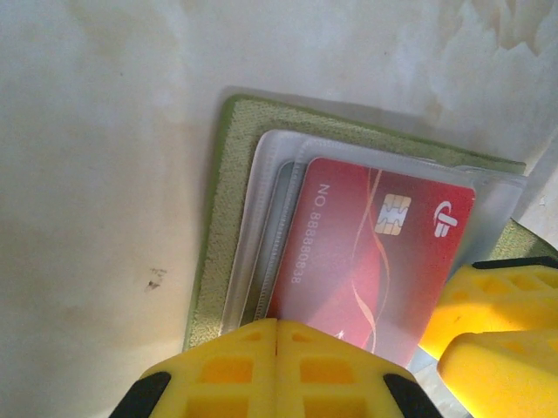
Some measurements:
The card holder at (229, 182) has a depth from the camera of 3.1in.
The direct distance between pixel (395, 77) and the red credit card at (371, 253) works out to 2.0in.
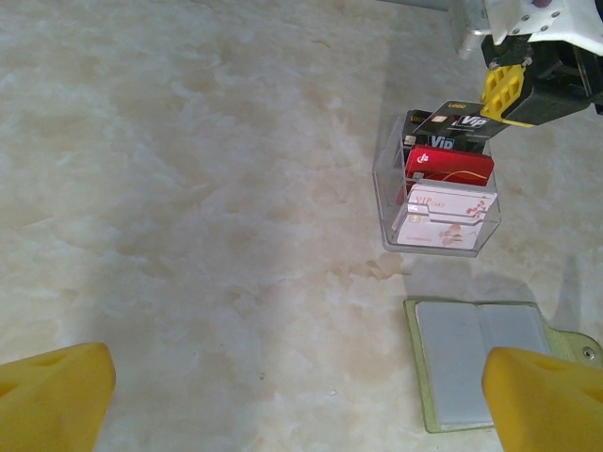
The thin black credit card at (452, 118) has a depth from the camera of 12.8in.
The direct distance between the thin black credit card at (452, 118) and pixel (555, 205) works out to 9.1in.
